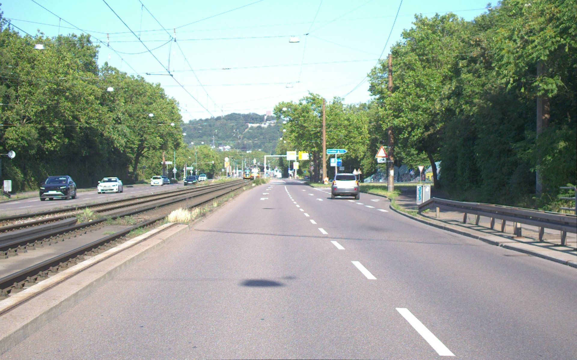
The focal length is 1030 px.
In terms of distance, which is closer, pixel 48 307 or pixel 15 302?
pixel 48 307

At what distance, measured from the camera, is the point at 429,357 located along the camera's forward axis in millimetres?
8462

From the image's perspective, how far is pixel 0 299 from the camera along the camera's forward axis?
11.5 meters

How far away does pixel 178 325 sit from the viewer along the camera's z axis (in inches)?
391

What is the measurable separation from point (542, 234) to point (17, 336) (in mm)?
18903

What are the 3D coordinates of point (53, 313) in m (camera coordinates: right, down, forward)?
(-2.19, 1.28, 9.68)

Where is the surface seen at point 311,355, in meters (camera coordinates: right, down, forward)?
(0.20, 1.45, 8.35)

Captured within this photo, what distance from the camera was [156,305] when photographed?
1127 cm

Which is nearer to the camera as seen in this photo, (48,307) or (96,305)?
(48,307)

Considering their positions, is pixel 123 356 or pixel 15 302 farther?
pixel 15 302

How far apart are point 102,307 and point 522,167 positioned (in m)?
32.2

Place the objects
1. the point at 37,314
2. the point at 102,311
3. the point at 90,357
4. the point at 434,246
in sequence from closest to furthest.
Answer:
the point at 90,357 < the point at 37,314 < the point at 102,311 < the point at 434,246

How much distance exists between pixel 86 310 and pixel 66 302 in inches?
17.7

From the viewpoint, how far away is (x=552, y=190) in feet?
115

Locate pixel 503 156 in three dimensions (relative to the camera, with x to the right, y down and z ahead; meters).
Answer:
(8.81, -0.79, 41.89)

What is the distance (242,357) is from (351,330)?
184cm

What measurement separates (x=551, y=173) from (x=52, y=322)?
1084 inches

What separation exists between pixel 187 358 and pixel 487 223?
870 inches

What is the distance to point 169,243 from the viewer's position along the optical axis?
1985 centimetres

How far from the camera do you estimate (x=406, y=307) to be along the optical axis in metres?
11.6

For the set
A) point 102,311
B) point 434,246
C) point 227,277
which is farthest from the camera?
point 434,246

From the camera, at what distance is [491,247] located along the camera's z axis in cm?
2265

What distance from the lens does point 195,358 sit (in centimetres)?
820
